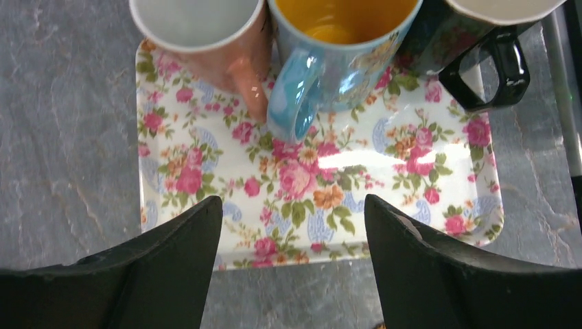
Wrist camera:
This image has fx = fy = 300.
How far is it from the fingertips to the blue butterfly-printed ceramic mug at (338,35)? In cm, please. That's about 17.8 centimeters.
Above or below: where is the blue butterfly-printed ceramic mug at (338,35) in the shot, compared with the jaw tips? The blue butterfly-printed ceramic mug at (338,35) appears above the jaw tips in the shot.
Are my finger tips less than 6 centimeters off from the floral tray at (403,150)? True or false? False.
